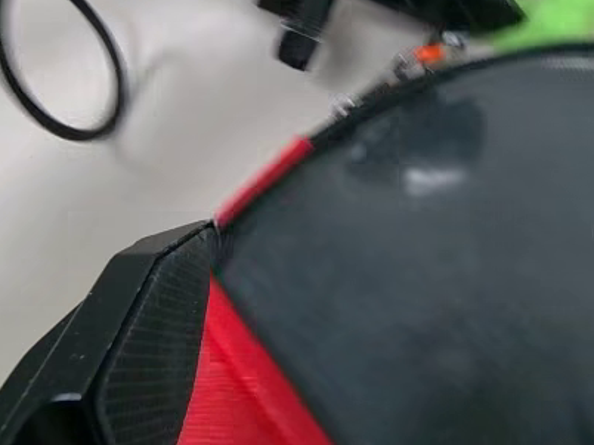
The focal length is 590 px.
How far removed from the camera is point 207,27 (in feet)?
0.89

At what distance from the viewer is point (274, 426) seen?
14.2cm

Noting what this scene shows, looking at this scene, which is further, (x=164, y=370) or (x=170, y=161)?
(x=170, y=161)

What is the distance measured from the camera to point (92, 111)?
25.8cm

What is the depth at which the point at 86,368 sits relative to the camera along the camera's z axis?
65mm

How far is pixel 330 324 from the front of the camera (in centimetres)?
17.1

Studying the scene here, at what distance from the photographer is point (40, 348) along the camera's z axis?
70 millimetres

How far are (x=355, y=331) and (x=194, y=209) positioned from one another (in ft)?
0.28

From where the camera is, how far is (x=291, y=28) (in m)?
0.21

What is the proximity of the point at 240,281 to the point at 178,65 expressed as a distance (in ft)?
0.41

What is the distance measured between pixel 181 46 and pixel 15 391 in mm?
228

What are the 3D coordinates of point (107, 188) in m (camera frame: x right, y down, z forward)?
(-0.074, -0.014, 0.234)

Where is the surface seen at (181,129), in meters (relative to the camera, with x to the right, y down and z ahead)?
(-0.048, -0.039, 0.244)

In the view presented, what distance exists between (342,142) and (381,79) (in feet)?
0.15

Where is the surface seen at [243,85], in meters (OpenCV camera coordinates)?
(-0.023, -0.059, 0.250)

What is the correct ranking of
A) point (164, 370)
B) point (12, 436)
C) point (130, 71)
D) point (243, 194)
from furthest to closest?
point (130, 71) > point (243, 194) > point (164, 370) > point (12, 436)

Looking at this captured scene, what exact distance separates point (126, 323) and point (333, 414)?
0.323 ft

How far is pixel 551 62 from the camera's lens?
0.20 meters

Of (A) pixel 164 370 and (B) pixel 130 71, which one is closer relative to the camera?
(A) pixel 164 370

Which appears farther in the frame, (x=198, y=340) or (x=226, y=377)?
(x=226, y=377)

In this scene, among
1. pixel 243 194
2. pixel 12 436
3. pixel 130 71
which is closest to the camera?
pixel 12 436

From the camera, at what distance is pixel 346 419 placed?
0.511 feet
